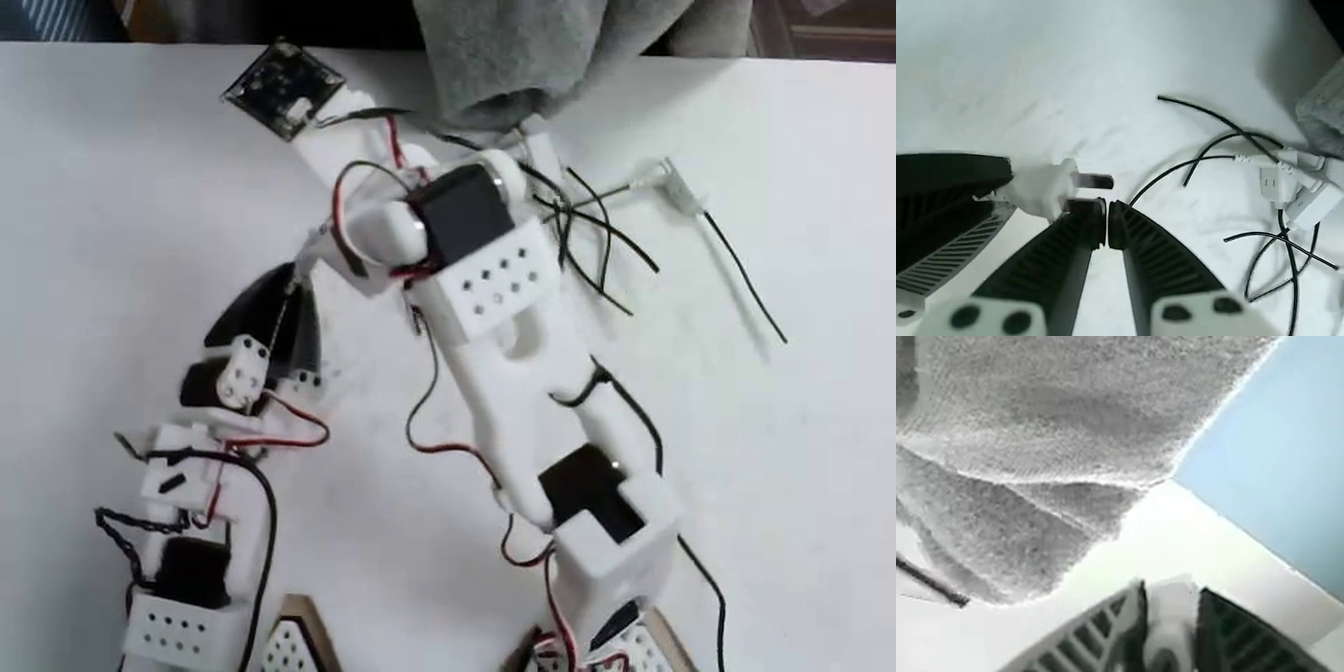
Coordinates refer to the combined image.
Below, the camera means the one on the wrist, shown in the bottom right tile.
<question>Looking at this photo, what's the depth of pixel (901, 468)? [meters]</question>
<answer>approx. 0.297 m</answer>
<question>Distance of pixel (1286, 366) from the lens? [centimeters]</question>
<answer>approx. 88.5 cm</answer>
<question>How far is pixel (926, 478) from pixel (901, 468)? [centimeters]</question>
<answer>approx. 1.0 cm</answer>
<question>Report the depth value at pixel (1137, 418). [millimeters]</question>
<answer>approx. 294 mm</answer>
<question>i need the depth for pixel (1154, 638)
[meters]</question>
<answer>approx. 0.121 m</answer>
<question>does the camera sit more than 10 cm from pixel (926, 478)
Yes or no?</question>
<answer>yes</answer>
